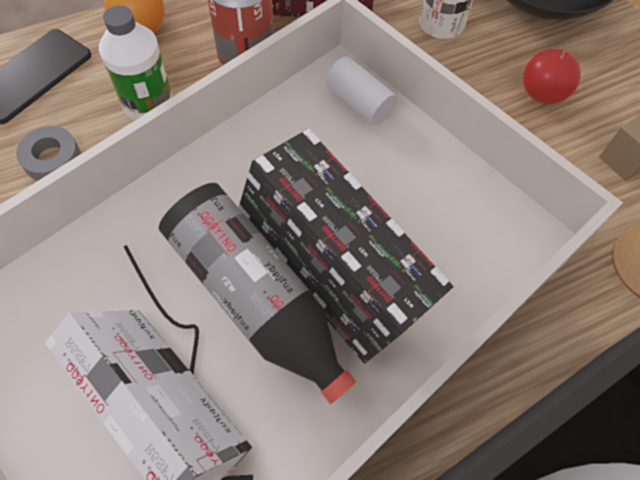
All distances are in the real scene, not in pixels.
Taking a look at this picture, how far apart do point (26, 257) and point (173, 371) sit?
222 millimetres

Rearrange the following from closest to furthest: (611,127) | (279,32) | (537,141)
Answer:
(537,141) < (279,32) < (611,127)

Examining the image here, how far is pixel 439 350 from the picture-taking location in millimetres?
584

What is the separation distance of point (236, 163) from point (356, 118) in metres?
0.16

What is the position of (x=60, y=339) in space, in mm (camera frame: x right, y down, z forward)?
(-216, 83, 492)

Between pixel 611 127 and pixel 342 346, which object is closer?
pixel 342 346

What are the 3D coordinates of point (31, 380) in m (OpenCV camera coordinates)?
(-0.273, 0.133, 0.560)

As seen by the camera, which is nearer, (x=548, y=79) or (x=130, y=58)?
(x=130, y=58)

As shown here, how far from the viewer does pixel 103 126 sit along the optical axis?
0.70 metres

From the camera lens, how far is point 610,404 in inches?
22.20

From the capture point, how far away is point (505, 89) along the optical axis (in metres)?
0.75

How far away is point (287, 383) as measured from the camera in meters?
0.56

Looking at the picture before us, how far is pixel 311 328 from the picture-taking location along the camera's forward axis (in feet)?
1.59

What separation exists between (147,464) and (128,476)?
90 millimetres

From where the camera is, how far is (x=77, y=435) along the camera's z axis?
1.766 ft

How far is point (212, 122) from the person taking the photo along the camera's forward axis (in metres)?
0.69

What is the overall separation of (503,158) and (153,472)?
1.567ft
